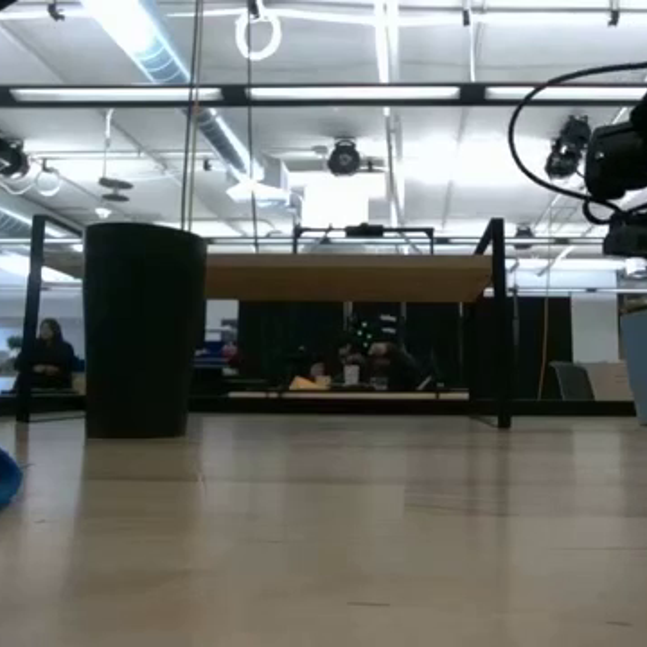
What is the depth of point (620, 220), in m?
0.601
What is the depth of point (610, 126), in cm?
62.0
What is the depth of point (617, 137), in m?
0.598
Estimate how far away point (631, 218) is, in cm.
60.2
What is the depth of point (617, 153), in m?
0.592
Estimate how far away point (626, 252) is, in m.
0.523
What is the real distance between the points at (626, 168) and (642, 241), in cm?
12.0
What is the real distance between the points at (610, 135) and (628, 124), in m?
0.021
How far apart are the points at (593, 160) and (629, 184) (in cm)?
4.4
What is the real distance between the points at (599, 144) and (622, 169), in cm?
3.8
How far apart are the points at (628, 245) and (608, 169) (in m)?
0.121
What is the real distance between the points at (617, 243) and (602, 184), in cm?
11.4
